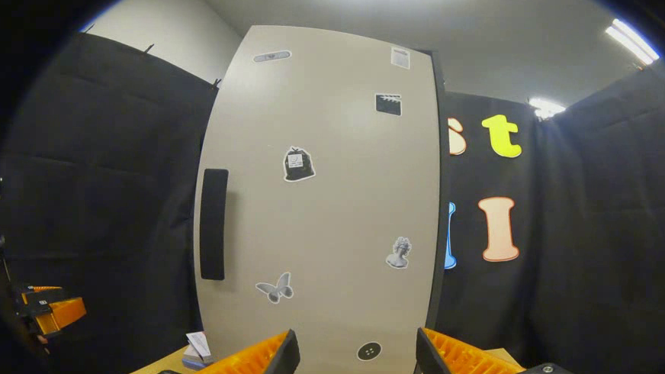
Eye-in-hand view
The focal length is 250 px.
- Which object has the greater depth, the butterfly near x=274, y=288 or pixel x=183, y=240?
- Pixel x=183, y=240
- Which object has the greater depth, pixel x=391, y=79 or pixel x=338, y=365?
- Pixel x=391, y=79
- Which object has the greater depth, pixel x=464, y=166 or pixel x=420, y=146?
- Pixel x=464, y=166
